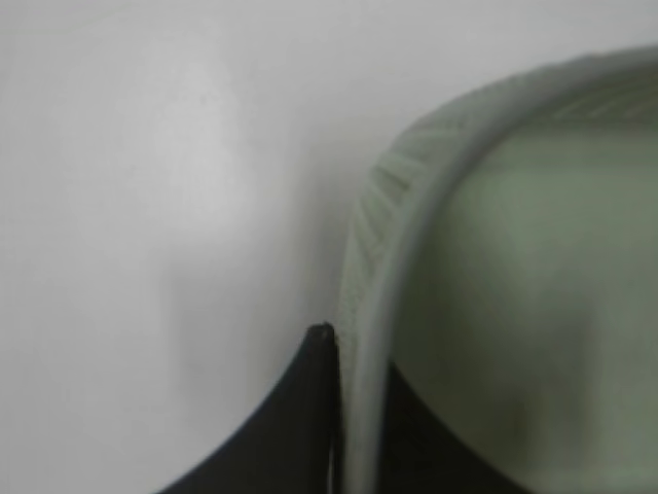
1. Pixel (415, 455) and pixel (385, 41): which of them is farther from the lens?
pixel (385, 41)
2. Tell me the distance between the camera and pixel (539, 252). I need it in cm. Number only.
17
3. Would you say pixel (608, 32) lies more than 8.7 centimeters from where the camera is? (Y/N)
Y
4. Tell me the distance from the viewpoint to pixel (216, 178). I need it in cm. Number only.
19
5. Pixel (508, 215) is how far from the camera, in cm? Number only.
17
6. How far is pixel (445, 189) from where the picture was taken, in cm? Number only.
17
